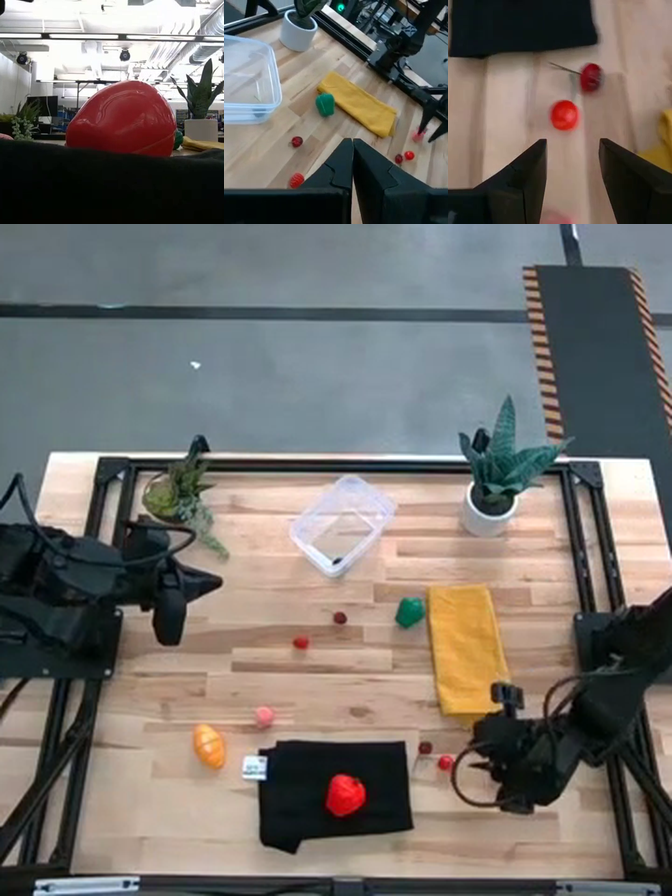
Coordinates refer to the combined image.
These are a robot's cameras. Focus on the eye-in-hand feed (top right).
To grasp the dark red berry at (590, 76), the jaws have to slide right.
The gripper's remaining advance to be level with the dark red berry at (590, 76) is 2.8 inches.
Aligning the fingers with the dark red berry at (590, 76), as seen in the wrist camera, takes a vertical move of 1.0 inches up.
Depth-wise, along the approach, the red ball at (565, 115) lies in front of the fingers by 2.2 inches.
